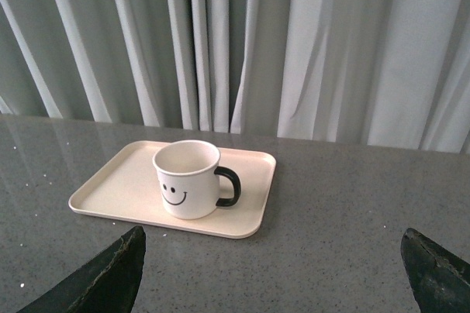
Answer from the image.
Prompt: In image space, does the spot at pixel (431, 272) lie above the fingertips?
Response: No

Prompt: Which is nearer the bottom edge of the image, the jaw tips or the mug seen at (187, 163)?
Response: The jaw tips

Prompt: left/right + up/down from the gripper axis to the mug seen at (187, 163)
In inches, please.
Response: Left 4.1 in, down 6.6 in

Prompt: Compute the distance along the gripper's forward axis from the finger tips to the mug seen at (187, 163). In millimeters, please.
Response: Approximately 344 mm

